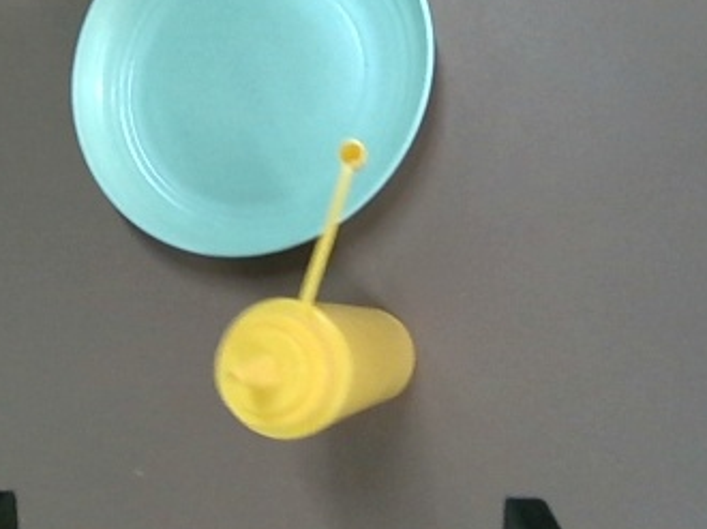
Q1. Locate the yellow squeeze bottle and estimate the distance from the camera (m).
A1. (311, 369), 0.271 m

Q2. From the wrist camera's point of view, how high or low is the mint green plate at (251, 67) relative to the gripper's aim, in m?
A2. Up: 0.105 m

